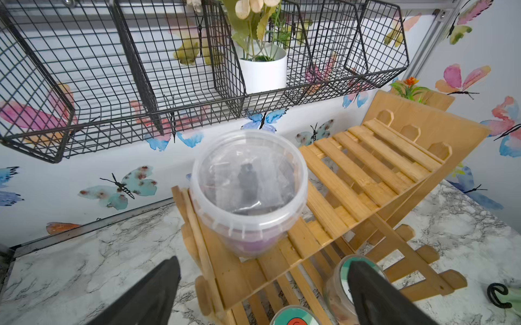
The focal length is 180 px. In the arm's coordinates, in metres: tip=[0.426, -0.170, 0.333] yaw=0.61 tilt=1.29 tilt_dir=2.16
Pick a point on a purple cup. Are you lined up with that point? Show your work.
Purple cup: at (247, 191)
Going straight down, the gripper lands at: (259, 292)
Offset right in the image ~ -0.010 m
Offset up in the image ~ 0.028 m
Image right, in the arm's axes = (cos(yaw), sin(yaw)) = (cos(0.61), sin(0.61)) = (0.820, 0.573)
Image up, in the arm's axes = (-sin(yaw), cos(yaw)) = (-0.573, 0.820)
Move = offset right * image right + offset up * image up = -0.010 * (0.820, 0.573) + 0.028 * (-0.573, 0.820) = (-0.024, 0.017) m
Target = tip + move = (0.426, -0.170) + (-0.024, 0.017) = (0.402, -0.153) m
Length of the move = sqrt((-0.024)**2 + 0.017**2) = 0.029 m
Lined up (within 0.02 m)? 0.029 >= 0.02, so no
